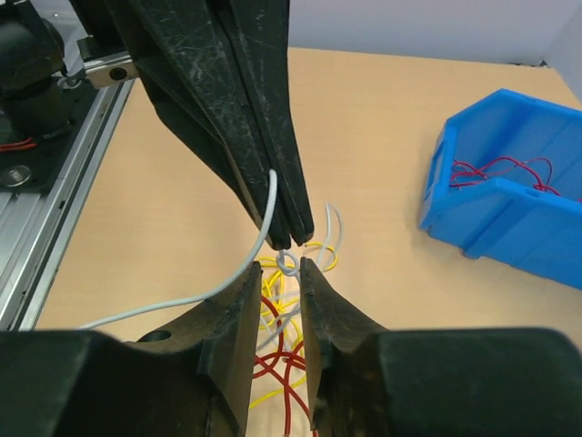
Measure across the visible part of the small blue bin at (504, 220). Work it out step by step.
Actual size ~ 17.2 cm
Opposite edges: (496, 259), (541, 100)
Apparent size = sqrt((541 - 496)**2 + (259 - 100)**2) = 165 px
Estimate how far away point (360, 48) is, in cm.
65.2
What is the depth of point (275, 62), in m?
0.100
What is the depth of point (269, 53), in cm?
9.9
